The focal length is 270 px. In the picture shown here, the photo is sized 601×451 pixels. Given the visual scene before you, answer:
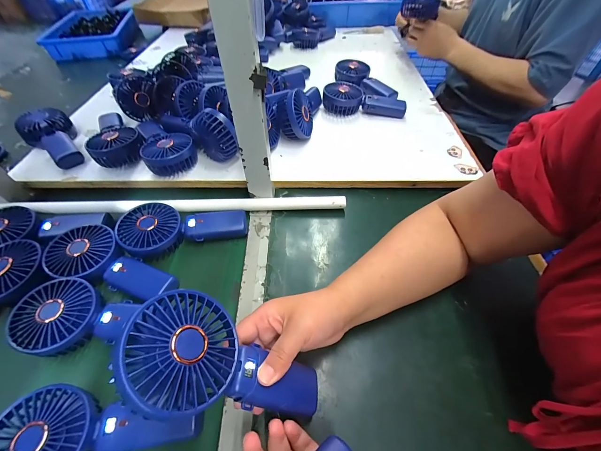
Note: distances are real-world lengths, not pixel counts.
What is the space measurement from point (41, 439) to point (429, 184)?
0.574 m

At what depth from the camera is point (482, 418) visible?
27.4 centimetres

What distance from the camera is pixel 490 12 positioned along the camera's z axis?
66.1cm

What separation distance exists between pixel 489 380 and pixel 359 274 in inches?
7.27

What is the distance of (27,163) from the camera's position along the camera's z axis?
508 mm

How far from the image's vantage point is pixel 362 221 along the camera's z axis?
0.436 meters

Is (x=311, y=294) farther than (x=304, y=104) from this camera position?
No

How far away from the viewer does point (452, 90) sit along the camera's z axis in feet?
2.669

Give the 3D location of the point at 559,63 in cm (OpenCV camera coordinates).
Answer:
(53.2, -33.2, 55.5)

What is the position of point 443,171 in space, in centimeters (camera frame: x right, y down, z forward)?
(25.9, -9.8, 49.0)

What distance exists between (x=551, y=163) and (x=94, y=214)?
57.3 centimetres

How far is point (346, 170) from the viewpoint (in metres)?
0.537

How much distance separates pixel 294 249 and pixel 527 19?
72.0 cm

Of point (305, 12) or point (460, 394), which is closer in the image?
point (460, 394)

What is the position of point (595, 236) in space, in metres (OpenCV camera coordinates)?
(0.216, 0.008, 0.198)

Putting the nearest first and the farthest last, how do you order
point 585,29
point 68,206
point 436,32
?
1. point 68,206
2. point 585,29
3. point 436,32

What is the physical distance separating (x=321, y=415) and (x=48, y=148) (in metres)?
0.620

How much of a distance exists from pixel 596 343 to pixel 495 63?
2.322 ft

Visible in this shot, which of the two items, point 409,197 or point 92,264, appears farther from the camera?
point 409,197

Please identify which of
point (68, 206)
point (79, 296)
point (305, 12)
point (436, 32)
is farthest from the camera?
point (305, 12)

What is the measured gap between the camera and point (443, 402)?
0.927 ft

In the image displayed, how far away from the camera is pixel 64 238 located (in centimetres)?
37.4

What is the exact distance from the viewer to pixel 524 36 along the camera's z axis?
596 mm
